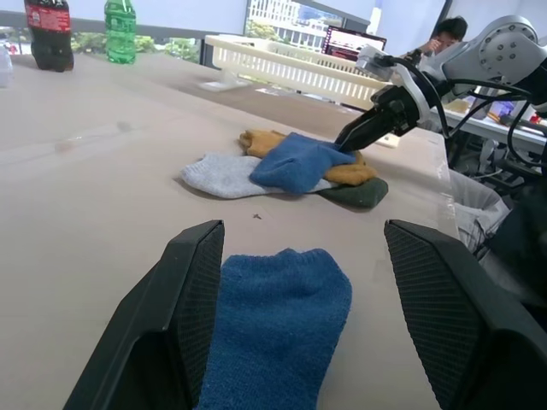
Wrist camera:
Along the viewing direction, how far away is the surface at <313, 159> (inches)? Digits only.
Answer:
13.9
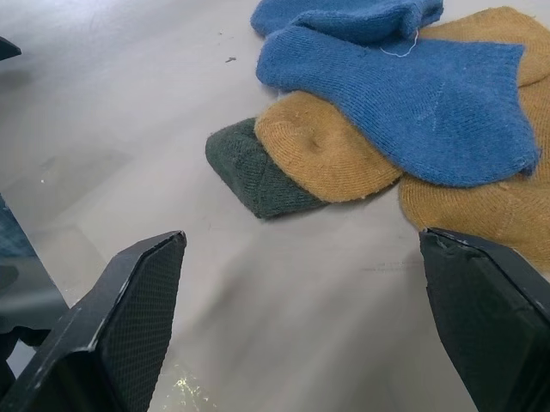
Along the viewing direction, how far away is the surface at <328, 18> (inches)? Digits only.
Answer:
6.4
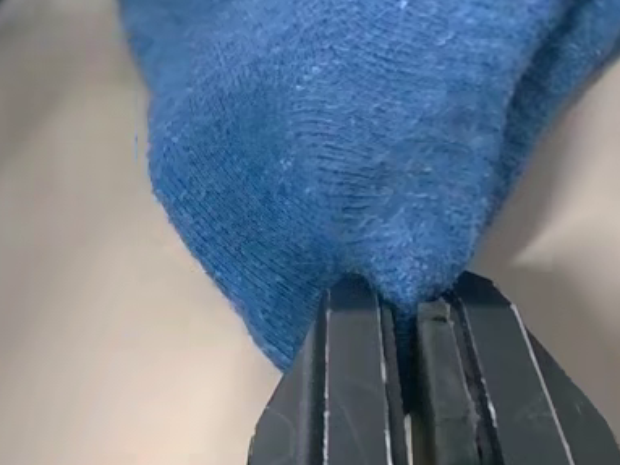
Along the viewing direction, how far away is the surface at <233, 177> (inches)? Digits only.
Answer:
4.4
